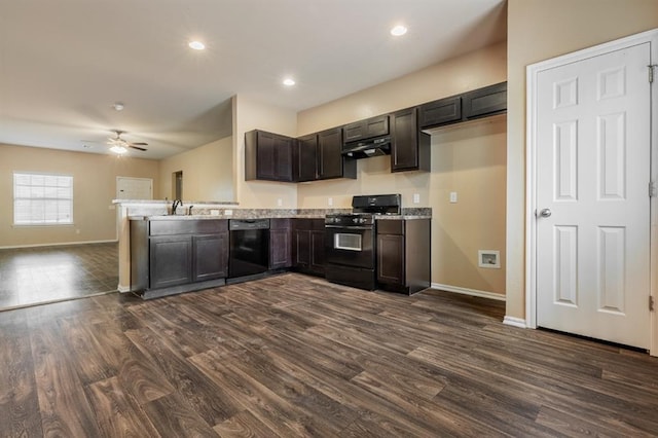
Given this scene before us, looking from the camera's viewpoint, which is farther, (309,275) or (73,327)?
(309,275)

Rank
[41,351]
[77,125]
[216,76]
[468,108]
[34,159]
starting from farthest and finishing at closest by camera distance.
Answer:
[34,159] > [77,125] > [216,76] > [468,108] > [41,351]

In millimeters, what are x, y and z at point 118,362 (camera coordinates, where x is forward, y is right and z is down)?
(1919, -1350, 921)

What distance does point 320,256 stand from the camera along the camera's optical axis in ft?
14.4

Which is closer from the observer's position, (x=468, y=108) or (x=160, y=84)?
(x=468, y=108)

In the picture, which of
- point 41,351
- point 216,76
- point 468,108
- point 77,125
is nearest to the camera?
point 41,351

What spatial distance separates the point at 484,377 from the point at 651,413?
2.29ft

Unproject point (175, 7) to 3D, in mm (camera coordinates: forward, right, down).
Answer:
(2645, -1361, -1870)

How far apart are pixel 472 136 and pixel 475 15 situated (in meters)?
1.18

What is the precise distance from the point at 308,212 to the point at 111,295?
9.80ft

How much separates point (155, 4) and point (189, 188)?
22.0ft

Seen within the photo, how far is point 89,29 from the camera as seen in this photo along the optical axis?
2969 millimetres

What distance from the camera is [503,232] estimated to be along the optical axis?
10.6ft

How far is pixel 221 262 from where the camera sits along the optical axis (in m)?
3.96

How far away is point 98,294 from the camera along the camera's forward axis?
354 cm

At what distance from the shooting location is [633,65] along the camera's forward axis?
6.70 ft

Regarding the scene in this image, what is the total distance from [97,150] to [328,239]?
829 centimetres

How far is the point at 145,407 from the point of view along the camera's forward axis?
4.80 ft

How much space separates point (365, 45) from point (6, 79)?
4.87 m

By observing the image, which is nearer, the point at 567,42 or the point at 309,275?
the point at 567,42

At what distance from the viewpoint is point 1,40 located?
3.15m

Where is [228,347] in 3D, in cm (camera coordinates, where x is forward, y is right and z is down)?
(214, -72, 92)

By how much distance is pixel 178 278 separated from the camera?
3.57 meters
